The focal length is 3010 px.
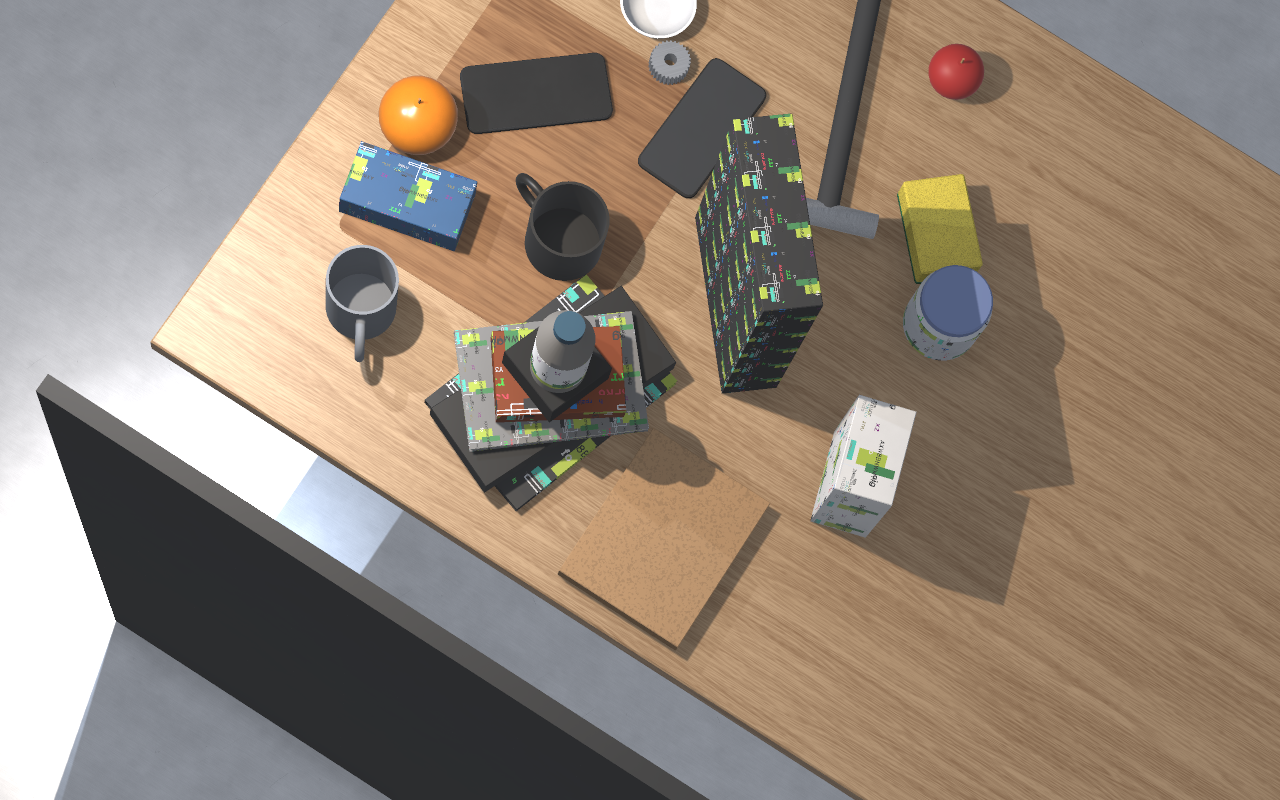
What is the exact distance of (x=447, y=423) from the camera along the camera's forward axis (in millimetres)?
3077

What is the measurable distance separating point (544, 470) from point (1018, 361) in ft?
1.713

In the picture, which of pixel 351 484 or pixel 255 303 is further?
pixel 351 484

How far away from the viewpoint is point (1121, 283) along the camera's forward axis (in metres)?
3.236

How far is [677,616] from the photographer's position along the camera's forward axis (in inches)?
120.90

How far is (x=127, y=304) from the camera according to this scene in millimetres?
4065

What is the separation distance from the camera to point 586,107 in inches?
126.55

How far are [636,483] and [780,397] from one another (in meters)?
0.186

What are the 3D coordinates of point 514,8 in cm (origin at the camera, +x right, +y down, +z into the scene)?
(-13.5, -42.1, 324.3)

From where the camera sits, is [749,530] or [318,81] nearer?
[749,530]

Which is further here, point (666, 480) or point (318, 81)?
point (318, 81)

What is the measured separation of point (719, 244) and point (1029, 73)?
0.453m

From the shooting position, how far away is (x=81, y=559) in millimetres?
3971

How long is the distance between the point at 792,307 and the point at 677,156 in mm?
397

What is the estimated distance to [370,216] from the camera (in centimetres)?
314.5

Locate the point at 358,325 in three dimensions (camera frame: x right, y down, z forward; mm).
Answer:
(-285, -75, 3051)

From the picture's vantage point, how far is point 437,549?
402.4cm
